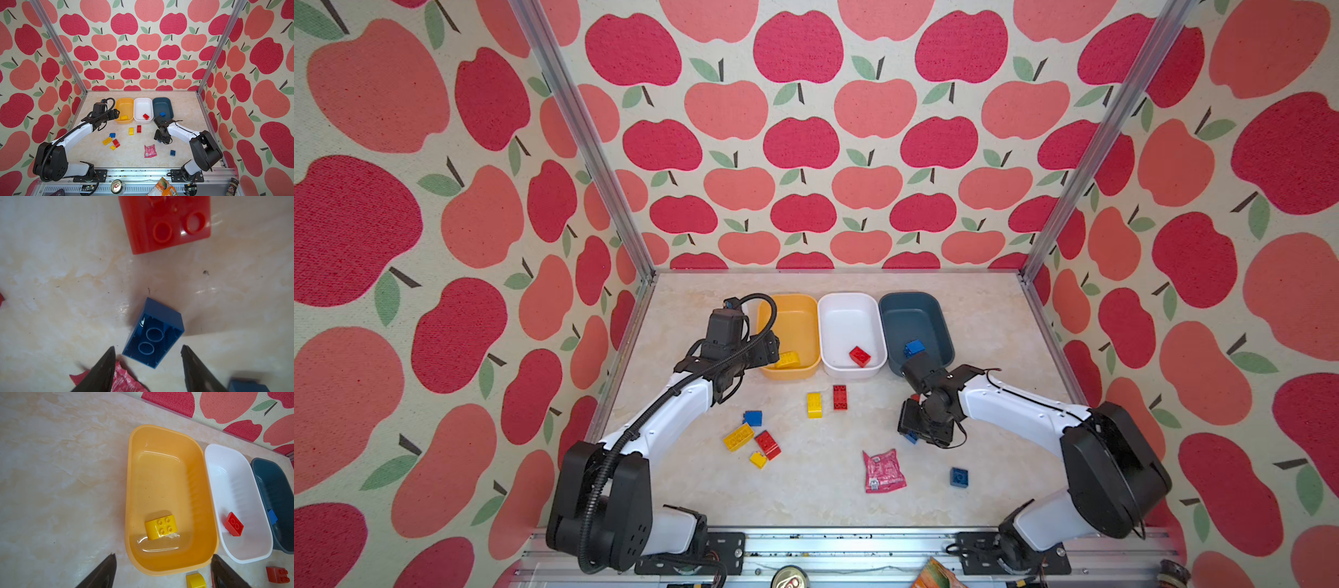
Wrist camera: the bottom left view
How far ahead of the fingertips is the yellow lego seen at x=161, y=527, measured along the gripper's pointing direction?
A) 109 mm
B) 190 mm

A)

